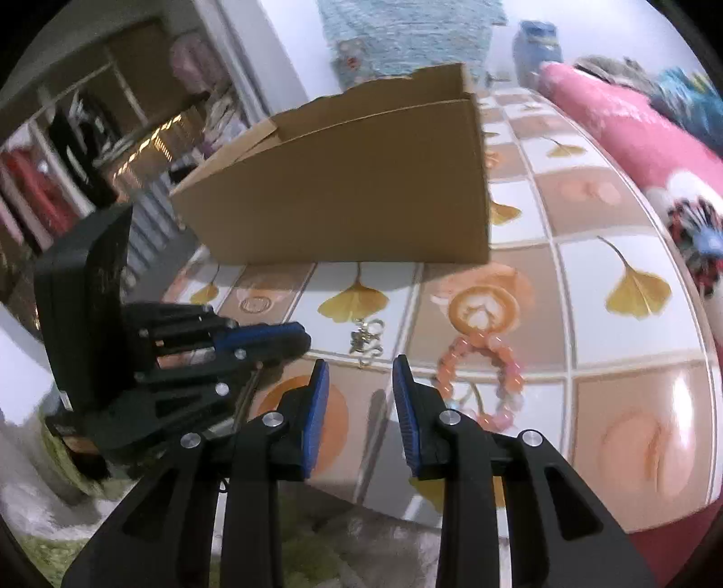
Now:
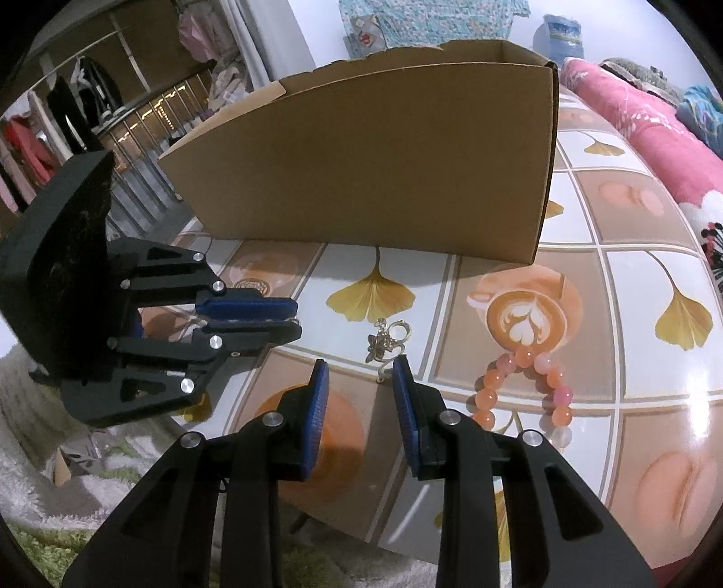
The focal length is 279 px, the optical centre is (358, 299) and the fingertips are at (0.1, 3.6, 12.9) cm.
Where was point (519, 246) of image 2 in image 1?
[473, 249]
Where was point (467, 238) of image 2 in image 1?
[430, 247]
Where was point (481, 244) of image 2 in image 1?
[442, 252]
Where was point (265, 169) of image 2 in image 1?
[260, 203]
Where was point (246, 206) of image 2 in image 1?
[247, 235]
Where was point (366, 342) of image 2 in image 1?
[350, 337]
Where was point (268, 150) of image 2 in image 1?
[260, 187]
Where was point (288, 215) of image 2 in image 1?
[282, 240]
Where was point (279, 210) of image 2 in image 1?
[274, 236]
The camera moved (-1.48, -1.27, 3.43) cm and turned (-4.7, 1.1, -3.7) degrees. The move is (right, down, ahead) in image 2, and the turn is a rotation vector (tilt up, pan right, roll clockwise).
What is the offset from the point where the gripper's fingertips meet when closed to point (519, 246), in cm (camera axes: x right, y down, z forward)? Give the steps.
Match in image 1: (473, 249)
Lens distortion: too large to triangulate
Estimated depth ~ 13.4 cm
Right of the camera ~ 8.9 cm
Down from the camera ~ -2.9 cm
From the fingertips = (right, down, depth) - fingertips = (8.9, -2.9, 13.4) - (0.1, 3.6, 12.9) = (8.8, -6.5, 0.5) cm
Between the fingers? no
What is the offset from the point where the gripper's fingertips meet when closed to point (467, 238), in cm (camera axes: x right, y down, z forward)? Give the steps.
Match in image 1: (430, 247)
Lens distortion: too large to triangulate
Estimated depth ~ 14.7 cm
Right of the camera ~ 6.2 cm
Down from the camera ~ -3.5 cm
From the fingertips = (right, down, depth) - fingertips = (6.2, -3.5, 14.7) - (0.1, 3.6, 12.9) = (6.1, -7.1, 1.8) cm
Between the fingers? no
